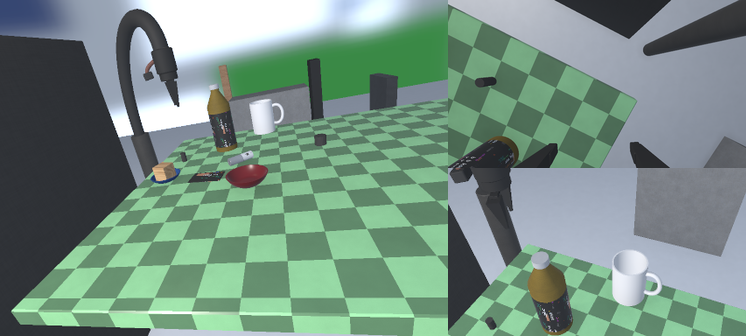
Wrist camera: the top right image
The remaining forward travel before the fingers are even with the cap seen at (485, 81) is 118 millimetres.
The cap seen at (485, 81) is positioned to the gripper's left.
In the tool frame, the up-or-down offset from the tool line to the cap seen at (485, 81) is 40 millimetres up.
